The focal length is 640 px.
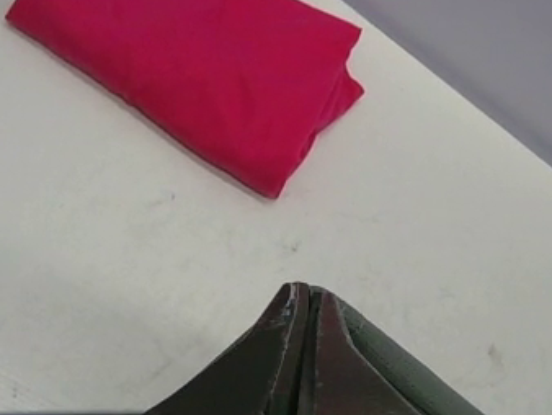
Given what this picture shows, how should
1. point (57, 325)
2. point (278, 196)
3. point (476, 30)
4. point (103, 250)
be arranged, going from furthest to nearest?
point (476, 30)
point (278, 196)
point (103, 250)
point (57, 325)

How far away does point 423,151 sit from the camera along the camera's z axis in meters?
0.59

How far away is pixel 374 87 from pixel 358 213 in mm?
145

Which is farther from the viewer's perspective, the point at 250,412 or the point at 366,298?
the point at 366,298

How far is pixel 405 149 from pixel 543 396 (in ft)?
0.80

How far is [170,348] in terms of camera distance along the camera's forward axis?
39.9 centimetres

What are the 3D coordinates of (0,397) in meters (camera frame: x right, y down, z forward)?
(-0.145, 0.101, 0.346)

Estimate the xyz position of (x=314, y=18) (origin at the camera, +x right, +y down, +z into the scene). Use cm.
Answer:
(3.4, -16.1, 55.6)

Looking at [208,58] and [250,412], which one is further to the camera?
[208,58]

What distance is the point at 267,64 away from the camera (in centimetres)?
50.2

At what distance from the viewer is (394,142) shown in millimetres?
577

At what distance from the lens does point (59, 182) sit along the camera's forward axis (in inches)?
16.51

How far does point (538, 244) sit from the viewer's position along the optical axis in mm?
603

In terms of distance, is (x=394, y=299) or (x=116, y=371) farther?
(x=394, y=299)

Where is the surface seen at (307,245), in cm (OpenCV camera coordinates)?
(2.5, 2.9, 48.1)

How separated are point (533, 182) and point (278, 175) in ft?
1.05

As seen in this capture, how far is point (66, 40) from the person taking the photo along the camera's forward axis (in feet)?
1.48

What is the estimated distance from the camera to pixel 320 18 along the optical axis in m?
0.56

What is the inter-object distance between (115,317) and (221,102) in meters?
0.17

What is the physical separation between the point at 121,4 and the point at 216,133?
116 millimetres

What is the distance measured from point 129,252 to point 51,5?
177 millimetres

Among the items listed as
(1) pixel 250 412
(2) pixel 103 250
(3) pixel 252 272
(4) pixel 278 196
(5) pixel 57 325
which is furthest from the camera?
(4) pixel 278 196

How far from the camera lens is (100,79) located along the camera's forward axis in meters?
0.46
